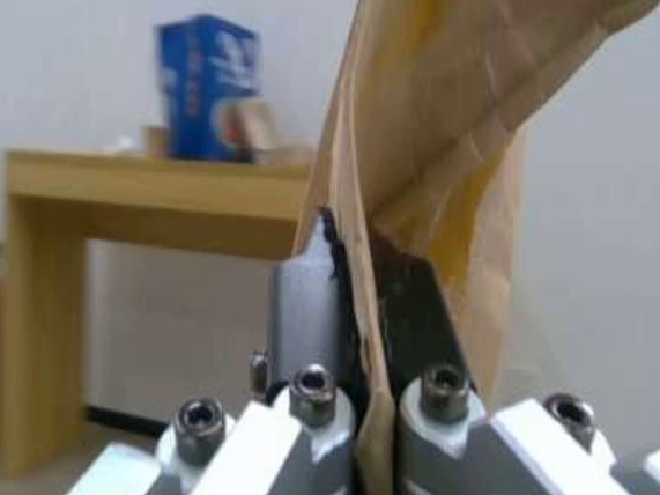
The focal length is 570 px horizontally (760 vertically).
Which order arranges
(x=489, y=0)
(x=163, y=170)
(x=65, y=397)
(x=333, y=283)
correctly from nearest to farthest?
(x=333, y=283) → (x=489, y=0) → (x=163, y=170) → (x=65, y=397)

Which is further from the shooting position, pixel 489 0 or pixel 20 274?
pixel 20 274

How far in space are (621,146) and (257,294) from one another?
3.978 feet

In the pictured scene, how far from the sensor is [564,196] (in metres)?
1.775

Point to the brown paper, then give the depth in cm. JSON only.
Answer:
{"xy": [523, 5], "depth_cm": 16.0}

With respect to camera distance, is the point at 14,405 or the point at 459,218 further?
the point at 14,405

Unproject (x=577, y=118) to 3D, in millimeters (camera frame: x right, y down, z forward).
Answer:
(741, -292, 1755)

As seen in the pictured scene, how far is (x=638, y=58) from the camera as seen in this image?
1.706 metres

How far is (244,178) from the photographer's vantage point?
4.849ft

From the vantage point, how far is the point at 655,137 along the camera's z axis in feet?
5.607

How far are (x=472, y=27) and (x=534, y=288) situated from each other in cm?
175.4

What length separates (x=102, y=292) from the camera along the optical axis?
221.6 cm

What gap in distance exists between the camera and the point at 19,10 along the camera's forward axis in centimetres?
225.3

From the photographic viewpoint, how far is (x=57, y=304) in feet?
6.416

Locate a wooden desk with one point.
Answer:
(141, 192)

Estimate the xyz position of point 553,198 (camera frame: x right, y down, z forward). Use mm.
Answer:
(680, -114, 1784)

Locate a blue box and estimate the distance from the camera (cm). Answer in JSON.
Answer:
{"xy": [205, 86], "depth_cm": 161.1}

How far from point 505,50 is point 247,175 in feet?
4.405

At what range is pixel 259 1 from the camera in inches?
77.49

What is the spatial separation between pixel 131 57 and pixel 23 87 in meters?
0.533
